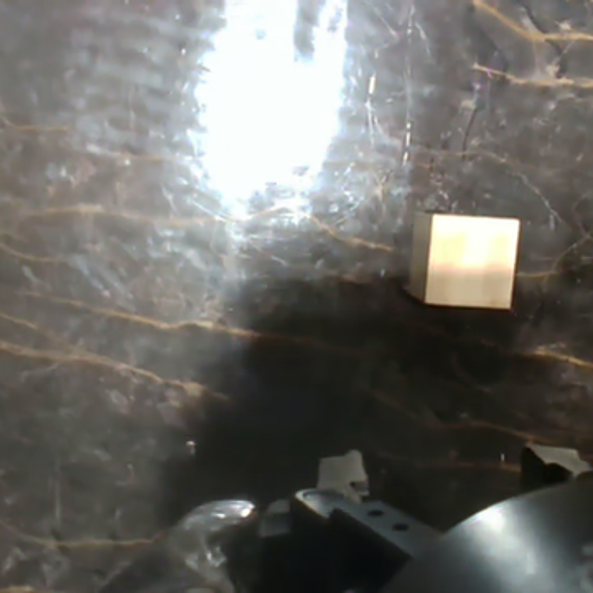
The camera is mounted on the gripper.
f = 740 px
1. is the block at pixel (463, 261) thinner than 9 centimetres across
Yes
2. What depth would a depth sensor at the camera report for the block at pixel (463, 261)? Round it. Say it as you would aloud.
Twenty-five centimetres
